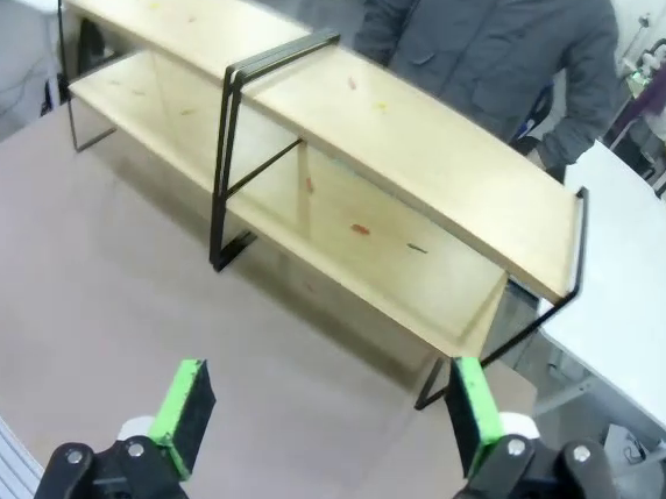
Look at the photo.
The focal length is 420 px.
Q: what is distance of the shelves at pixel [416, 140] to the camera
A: Roughly 44.3 centimetres.
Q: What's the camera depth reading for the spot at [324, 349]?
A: Roughly 64.4 centimetres.
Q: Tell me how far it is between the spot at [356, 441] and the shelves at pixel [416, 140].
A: Roughly 42.1 centimetres.
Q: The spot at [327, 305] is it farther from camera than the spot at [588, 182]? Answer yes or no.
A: No.
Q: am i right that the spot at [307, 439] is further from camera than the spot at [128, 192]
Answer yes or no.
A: No.
